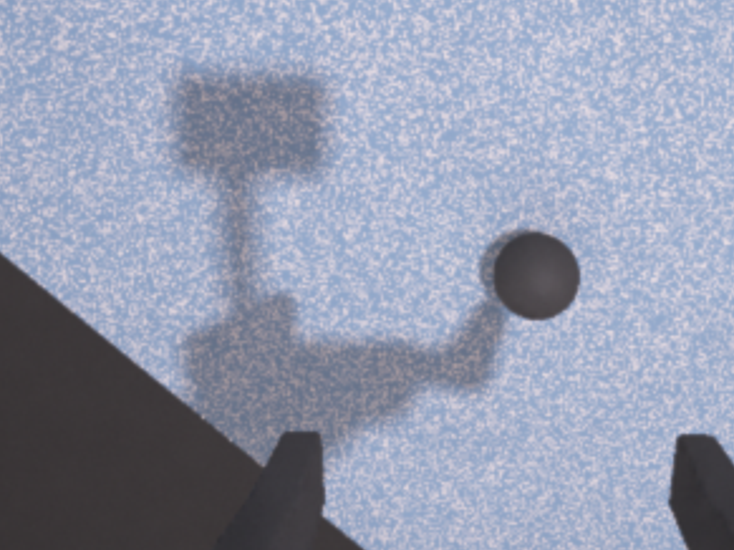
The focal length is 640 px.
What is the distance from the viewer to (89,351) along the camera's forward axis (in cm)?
125.5

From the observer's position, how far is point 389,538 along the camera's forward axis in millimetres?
396

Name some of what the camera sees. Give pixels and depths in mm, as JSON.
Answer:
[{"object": "ball", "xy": [535, 276], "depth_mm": 271}]

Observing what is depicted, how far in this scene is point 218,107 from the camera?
29.7 cm

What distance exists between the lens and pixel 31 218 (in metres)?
0.335

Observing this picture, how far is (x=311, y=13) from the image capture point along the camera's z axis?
0.891 ft
